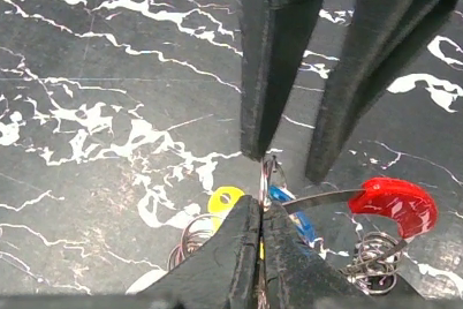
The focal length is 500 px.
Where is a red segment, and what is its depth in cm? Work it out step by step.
Position in the image: (394, 200)
Edges: (362, 187), (435, 224)
Size in pixels = √((435 − 362)² + (224 − 187)²) = 82 px
True size ≈ 2.8 cm
Depth = focal length × true size ÷ size in pixels = 500 × 2.8 ÷ 82 = 17.1 cm
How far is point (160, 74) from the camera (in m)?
0.334
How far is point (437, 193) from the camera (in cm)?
29.2
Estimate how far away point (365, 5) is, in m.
0.127
